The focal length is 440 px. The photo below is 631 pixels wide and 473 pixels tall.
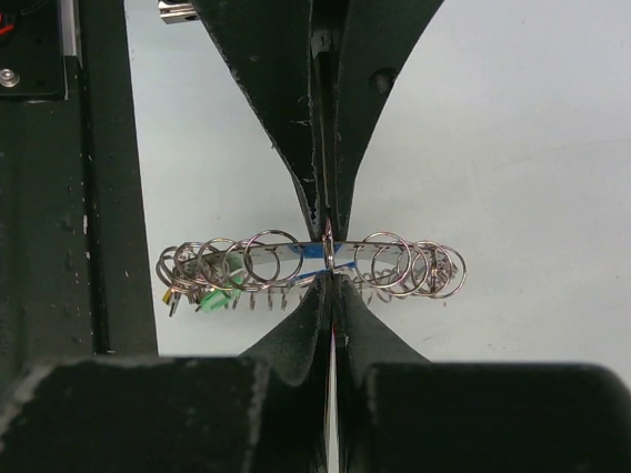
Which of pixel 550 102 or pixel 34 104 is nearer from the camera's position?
pixel 34 104

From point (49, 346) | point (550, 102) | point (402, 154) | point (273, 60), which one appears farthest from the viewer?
point (550, 102)

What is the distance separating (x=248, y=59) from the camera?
0.11m

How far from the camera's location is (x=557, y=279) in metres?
0.43

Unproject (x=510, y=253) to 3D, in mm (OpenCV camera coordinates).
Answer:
(196, 17, 426)

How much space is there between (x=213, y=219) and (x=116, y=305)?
100 millimetres

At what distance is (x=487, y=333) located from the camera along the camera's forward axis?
394 millimetres

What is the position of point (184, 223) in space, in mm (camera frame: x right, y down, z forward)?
(-107, -11, 362)

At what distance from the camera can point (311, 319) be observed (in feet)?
0.33

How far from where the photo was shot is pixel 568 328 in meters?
0.41

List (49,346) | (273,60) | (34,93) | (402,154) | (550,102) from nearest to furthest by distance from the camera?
(273,60) → (49,346) → (34,93) → (402,154) → (550,102)

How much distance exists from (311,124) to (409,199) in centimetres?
30.3

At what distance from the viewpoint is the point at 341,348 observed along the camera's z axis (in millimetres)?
85

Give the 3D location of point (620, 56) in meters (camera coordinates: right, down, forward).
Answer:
(0.408, -0.242, 0.553)

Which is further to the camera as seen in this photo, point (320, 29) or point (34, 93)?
point (34, 93)

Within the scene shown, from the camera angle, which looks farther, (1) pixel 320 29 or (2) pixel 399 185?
(2) pixel 399 185

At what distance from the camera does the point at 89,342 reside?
0.32 metres

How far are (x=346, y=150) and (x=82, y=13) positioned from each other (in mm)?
382

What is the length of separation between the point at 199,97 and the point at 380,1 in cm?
33.4

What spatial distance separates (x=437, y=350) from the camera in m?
0.38

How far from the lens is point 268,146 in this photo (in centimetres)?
39.8

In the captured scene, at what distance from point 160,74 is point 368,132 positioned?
0.33 metres

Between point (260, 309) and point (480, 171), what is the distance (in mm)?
268
